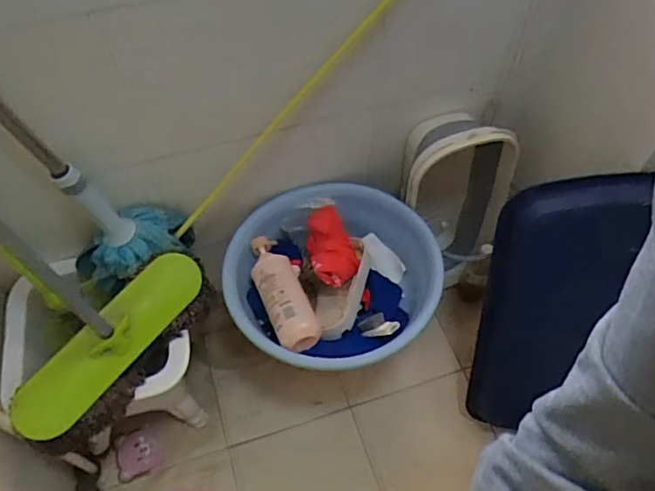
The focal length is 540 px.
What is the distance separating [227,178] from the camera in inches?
45.52

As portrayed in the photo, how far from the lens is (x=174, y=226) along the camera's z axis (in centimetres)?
112.3

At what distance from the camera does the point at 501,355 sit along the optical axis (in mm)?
1252

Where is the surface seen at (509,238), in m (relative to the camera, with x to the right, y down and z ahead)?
(0.360, -0.013, 1.076)

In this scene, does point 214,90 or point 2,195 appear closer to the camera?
point 2,195

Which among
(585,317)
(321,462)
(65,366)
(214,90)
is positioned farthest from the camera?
(214,90)

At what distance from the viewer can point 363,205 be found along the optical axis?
3.925 feet

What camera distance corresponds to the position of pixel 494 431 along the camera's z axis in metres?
1.284

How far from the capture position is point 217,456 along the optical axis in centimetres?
128.2

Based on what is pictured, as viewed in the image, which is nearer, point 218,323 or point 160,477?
point 160,477

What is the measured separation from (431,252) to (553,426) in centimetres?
79.3

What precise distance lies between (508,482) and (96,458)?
1199 mm

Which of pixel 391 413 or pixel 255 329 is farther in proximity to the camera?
pixel 391 413

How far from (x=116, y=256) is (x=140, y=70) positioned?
37.9 centimetres

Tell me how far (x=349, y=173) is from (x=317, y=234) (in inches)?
11.05

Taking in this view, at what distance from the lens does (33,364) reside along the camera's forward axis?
1165 mm

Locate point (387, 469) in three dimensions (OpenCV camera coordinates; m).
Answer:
(0.138, 0.517, 1.254)

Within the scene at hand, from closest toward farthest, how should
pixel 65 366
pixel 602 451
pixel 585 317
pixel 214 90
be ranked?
pixel 602 451 → pixel 65 366 → pixel 585 317 → pixel 214 90

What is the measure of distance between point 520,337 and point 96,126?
1039mm

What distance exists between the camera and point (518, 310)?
117.8cm

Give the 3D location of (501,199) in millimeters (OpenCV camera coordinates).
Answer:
(489, -129, 1519)

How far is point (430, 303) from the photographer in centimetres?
110.4

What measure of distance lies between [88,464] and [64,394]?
404mm
